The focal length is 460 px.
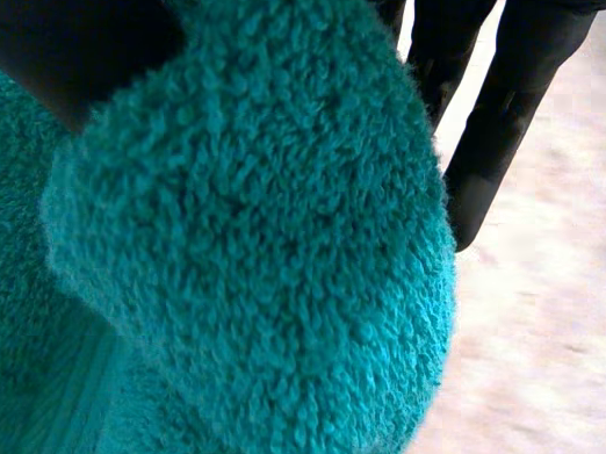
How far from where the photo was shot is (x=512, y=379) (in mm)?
580

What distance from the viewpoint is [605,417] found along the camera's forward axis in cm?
60.3

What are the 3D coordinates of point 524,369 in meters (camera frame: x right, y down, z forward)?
(0.291, 0.188, 0.590)

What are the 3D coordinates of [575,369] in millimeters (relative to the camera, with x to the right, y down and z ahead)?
(375, 197, 615)

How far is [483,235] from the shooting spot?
648 millimetres

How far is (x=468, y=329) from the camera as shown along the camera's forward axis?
23.05 inches

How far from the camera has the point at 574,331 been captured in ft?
2.09

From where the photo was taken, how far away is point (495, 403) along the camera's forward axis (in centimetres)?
56.0

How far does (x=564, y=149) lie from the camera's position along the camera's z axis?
763 millimetres

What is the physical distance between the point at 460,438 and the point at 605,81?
2.415ft

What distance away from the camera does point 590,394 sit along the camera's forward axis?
1.999 ft

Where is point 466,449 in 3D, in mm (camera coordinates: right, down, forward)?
(192, 263, 527)

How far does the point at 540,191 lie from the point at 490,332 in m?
0.26

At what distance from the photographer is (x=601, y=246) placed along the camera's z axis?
2.338ft
